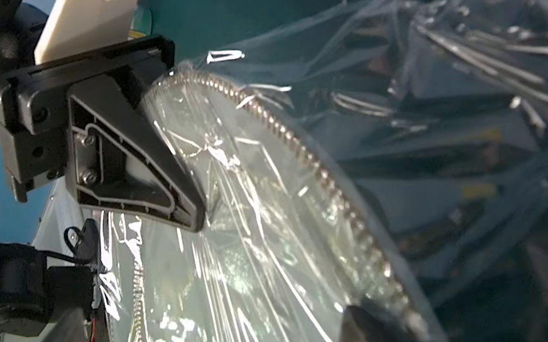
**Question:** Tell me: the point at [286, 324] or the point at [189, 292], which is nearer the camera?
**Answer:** point at [286, 324]

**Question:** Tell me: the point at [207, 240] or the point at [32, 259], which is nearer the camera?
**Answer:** point at [207, 240]

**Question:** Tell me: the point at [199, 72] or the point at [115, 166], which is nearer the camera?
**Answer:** point at [199, 72]

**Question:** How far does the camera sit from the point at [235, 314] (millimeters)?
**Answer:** 169

